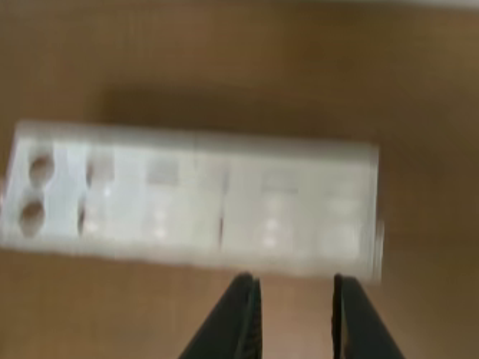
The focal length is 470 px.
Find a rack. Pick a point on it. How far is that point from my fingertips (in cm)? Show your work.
Where the fingertips would meet: pixel (297, 304), depth: about 9.9 cm
Rack: pixel (191, 201), depth: about 22.4 cm
Forward = object depth - fingertip depth = 22.4 - 9.9 = 12.5 cm
Right of the fingertips: about -5.0 cm
Down from the fingertips: about -1.0 cm
Straight-line distance = sqrt(forward^2 + right^2 + down^2) = sqrt(12.5^2 + (-5.0)^2 + (-1.0)^2) = 13.5 cm
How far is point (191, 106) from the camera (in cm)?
32.2
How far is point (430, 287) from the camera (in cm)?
29.2
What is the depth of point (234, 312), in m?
0.08
